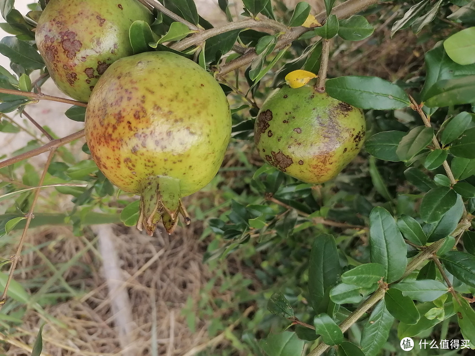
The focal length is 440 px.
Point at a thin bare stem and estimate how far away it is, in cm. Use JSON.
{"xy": [323, 65], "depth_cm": 28.4}
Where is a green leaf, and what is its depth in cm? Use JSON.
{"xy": [367, 92], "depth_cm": 25.3}
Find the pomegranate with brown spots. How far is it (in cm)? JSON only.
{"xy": [158, 131], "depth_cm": 22.9}
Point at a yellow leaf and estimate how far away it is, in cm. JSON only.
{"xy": [299, 78], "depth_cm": 28.9}
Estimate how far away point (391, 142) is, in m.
0.268
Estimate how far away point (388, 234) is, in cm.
26.5
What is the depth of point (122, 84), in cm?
23.2
